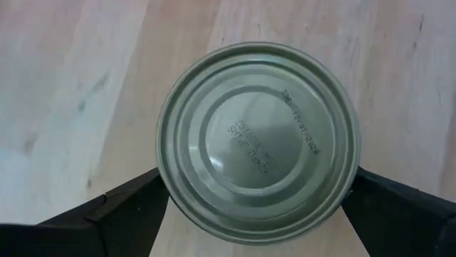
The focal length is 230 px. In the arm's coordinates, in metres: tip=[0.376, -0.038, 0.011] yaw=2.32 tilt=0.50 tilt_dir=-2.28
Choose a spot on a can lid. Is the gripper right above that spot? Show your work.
Can lid: pixel (257, 143)
Spot straight below the gripper: (251, 171)
Gap right in the image: about 0.002 m
Gap up in the image: about 0.011 m
Image right, in the arm's axes = (cos(yaw), sin(yaw)) = (cos(2.32), sin(2.32)) = (-0.681, 0.732)
Image up, in the arm's axes = (-sin(yaw), cos(yaw)) = (-0.732, -0.681)
Move = gap right * image right + gap up * image up = 0.002 * (-0.681, 0.732) + 0.011 * (-0.732, -0.681) = (-0.009, -0.006) m
Target = tip + move = (0.376, -0.038) + (-0.009, -0.006) = (0.367, -0.044) m
Distance to move = sqrt((-0.009)^2 + (-0.006)^2) = 0.011 m
Lined up (within 0.02 m)? 0.011 < 0.02, so yes
